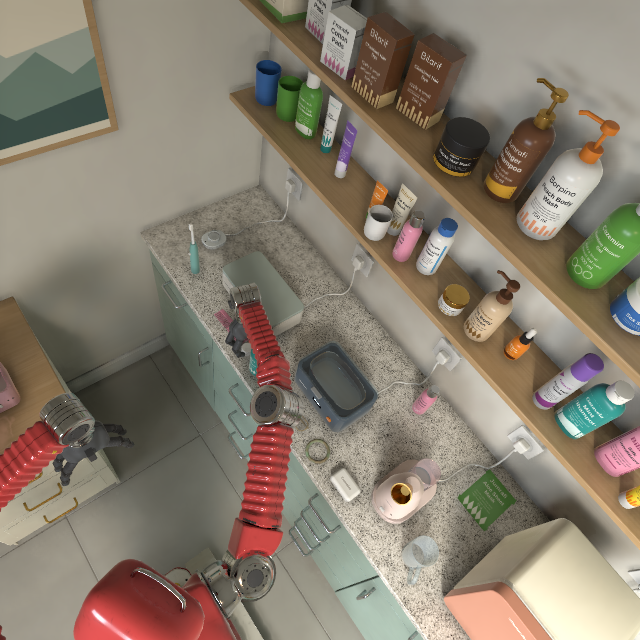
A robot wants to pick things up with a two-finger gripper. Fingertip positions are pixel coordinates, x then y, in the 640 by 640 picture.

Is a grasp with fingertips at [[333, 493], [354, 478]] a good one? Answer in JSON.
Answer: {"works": true}

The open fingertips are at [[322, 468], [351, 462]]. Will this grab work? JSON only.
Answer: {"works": false, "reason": "misses"}

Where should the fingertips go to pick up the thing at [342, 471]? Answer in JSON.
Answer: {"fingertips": [[333, 493], [353, 476]]}

